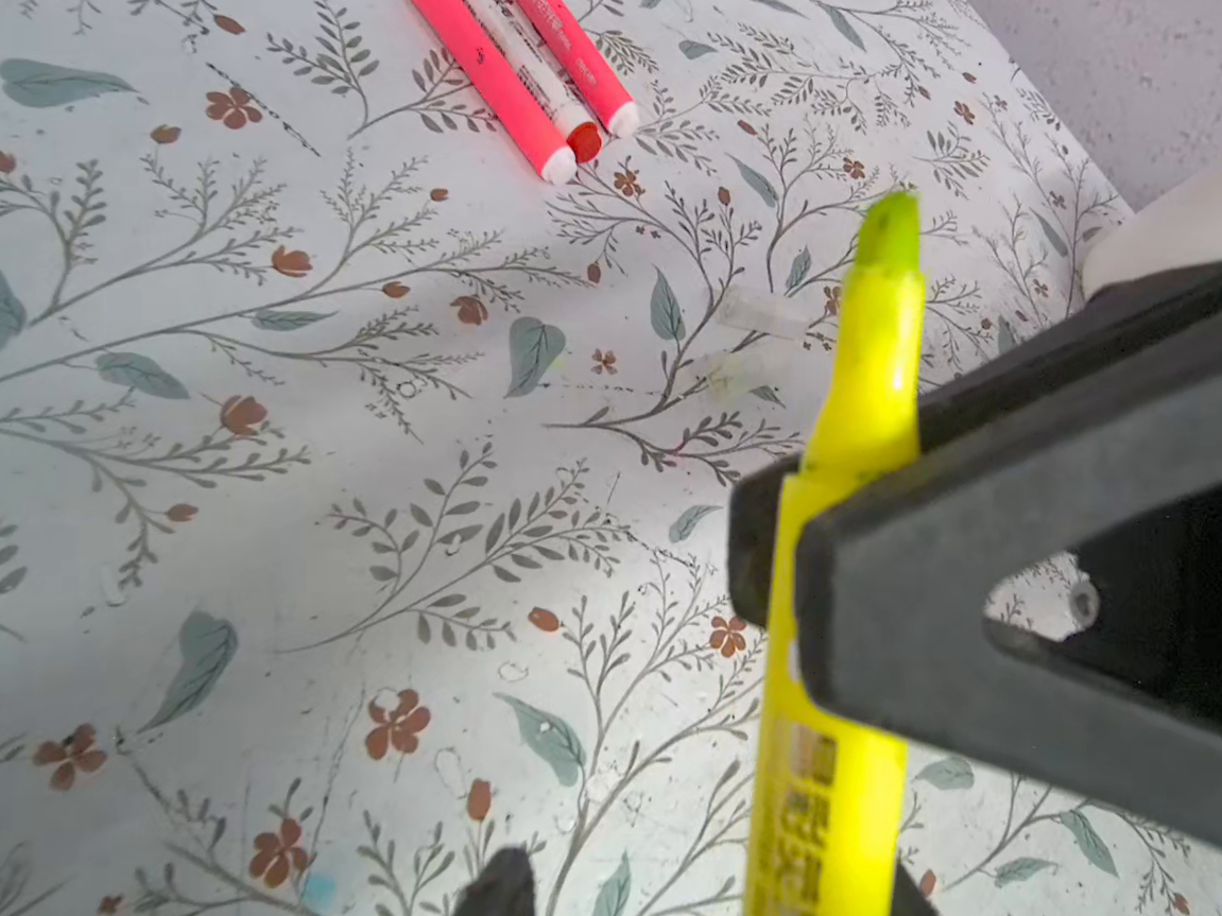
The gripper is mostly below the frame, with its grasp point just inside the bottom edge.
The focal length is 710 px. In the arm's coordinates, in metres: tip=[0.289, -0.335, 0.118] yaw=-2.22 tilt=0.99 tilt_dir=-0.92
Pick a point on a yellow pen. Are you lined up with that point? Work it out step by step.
Yellow pen: at (832, 766)
Spot straight below the gripper: (693, 886)
Offset right in the image ≈ -0.001 m
Offset up in the image ≈ 0.010 m
Image right, in the arm's axes = (cos(yaw), sin(yaw)) = (cos(-2.22), sin(-2.22)) = (-0.605, -0.797)
Image up, in the arm's axes = (-sin(yaw), cos(yaw)) = (0.797, -0.605)
Move = offset right × image right + offset up × image up = -0.001 × (-0.605, -0.797) + 0.010 × (0.797, -0.605) = (0.009, -0.005) m
Target = tip + move = (0.289, -0.335) + (0.009, -0.005) = (0.298, -0.340) m
Distance to move = √(0.009² + (-0.005)²) = 0.010 m
Lined up (within 0.02 m)? 0.010 < 0.02, so yes
